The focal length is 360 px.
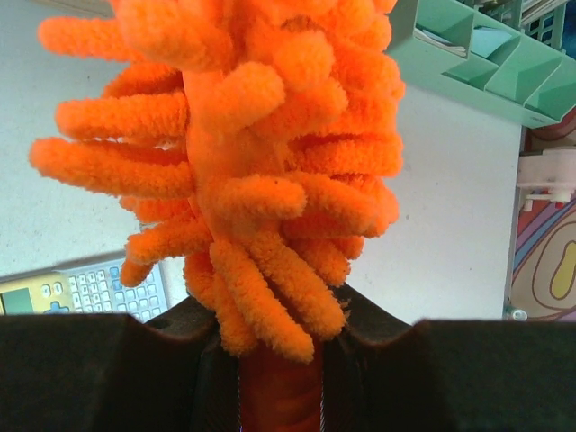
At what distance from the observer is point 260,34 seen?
6.7 centimetres

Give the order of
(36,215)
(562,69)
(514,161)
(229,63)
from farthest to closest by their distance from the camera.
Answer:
1. (514,161)
2. (562,69)
3. (36,215)
4. (229,63)

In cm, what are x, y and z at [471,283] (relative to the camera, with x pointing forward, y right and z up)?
(55.0, 28.6, -9.8)

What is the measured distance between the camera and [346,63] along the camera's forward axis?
76mm

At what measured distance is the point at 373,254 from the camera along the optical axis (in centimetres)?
48.8

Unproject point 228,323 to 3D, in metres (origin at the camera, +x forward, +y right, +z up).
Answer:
(0.079, -0.013, -0.023)

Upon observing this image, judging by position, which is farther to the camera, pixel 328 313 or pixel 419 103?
pixel 419 103

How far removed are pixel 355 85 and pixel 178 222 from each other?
5.2 cm

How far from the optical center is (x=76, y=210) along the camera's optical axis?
0.37m

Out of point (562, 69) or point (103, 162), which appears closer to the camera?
point (103, 162)

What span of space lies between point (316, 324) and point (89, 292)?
351mm

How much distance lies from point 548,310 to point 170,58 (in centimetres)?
70.1

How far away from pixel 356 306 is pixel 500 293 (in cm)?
59.2

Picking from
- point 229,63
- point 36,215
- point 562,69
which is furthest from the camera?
point 562,69

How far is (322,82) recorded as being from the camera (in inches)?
2.71

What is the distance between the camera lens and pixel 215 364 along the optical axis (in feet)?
0.21

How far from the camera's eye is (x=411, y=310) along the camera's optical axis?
1.677 ft

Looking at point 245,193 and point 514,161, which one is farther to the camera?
point 514,161

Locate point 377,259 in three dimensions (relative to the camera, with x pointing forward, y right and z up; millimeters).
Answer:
(490, 125, -55)

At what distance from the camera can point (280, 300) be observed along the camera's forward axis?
7.9 cm

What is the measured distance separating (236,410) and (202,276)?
1.35 inches

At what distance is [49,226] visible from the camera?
1.172 feet

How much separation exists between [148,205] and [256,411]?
60mm
